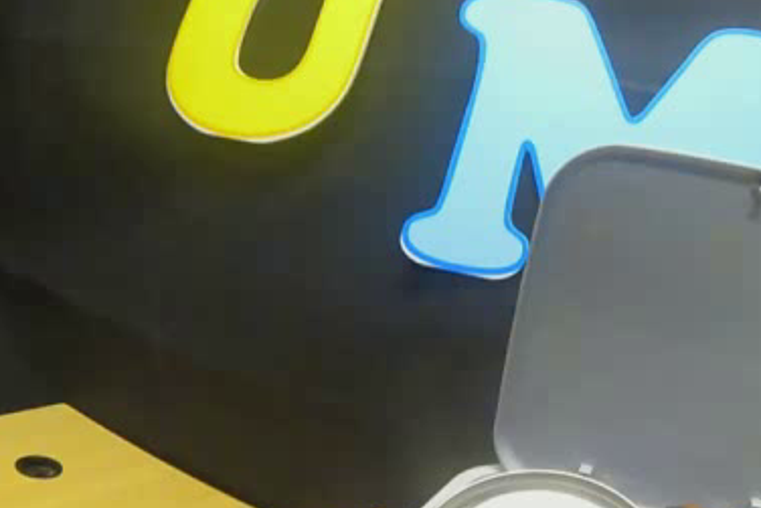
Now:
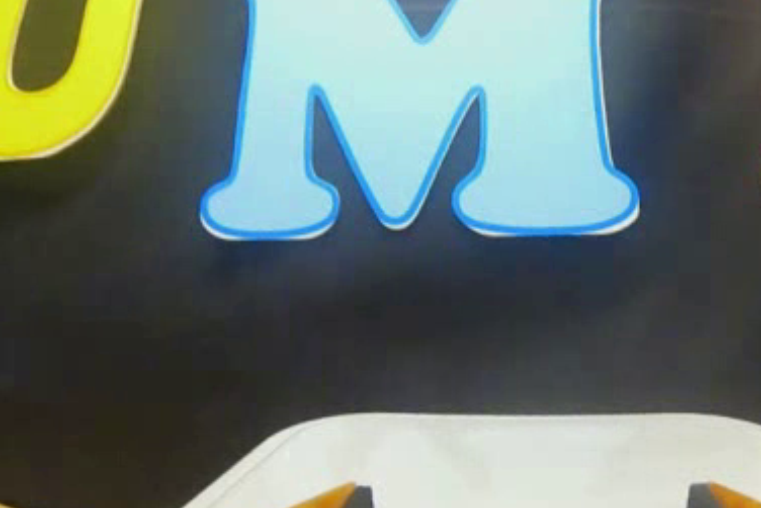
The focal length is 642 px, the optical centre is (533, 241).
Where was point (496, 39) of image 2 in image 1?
[701, 134]
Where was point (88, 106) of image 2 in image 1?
[310, 106]
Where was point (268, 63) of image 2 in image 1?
[488, 110]
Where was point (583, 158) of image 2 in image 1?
hidden
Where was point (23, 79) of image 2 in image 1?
[249, 65]
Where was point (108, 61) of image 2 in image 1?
[336, 69]
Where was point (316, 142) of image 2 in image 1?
[519, 194]
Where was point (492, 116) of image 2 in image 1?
hidden
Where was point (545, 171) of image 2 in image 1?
hidden
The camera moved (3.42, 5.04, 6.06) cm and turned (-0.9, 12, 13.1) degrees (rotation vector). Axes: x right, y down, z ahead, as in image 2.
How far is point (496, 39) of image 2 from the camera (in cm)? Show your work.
Match in image 1: (701, 134)
Lens distortion: too large to triangulate
Depth ≈ 48.9 cm
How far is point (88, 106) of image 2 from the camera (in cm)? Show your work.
Match in image 1: (310, 106)
Lens distortion: too large to triangulate
Depth ≈ 46.9 cm
